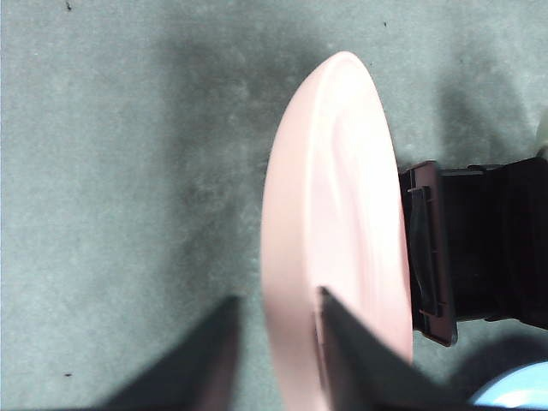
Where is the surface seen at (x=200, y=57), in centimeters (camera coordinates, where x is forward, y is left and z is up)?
(28.4, 5.8, 10.8)

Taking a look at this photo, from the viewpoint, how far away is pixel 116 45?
0.274 metres

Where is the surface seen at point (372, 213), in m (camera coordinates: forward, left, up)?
(0.239, -0.057, -0.005)

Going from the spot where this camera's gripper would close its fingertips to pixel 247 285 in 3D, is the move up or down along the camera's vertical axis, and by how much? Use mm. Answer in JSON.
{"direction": "down", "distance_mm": 27}

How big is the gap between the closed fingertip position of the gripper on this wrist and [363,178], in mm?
124

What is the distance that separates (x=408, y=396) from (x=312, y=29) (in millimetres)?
289

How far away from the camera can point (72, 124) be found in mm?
264

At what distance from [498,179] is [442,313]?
11.5 cm

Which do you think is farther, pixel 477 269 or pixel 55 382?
pixel 477 269

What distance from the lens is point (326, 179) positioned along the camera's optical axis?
0.164 metres

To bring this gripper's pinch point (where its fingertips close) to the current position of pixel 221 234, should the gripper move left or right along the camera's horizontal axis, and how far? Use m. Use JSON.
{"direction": "left", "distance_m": 0.043}

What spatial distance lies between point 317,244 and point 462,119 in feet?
0.750

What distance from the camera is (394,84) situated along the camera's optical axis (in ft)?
1.017

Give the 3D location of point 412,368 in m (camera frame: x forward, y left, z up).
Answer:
(0.078, -0.026, -0.033)

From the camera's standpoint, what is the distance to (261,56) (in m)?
0.293

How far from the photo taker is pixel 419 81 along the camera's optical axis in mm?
314

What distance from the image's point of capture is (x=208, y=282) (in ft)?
0.883

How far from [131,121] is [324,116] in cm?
18.0

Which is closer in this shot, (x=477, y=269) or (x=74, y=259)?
(x=74, y=259)

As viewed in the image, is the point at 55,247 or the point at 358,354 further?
the point at 55,247

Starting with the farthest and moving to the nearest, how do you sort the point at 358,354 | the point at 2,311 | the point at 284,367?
the point at 2,311 → the point at 284,367 → the point at 358,354

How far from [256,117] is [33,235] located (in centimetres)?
16.9

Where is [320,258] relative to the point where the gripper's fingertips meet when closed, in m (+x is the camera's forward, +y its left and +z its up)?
(0.033, -0.015, 0.009)

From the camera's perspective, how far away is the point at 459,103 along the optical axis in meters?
0.318

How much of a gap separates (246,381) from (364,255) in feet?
0.404

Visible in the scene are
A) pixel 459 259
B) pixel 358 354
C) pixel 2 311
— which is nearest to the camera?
pixel 358 354

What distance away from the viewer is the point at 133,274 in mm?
261
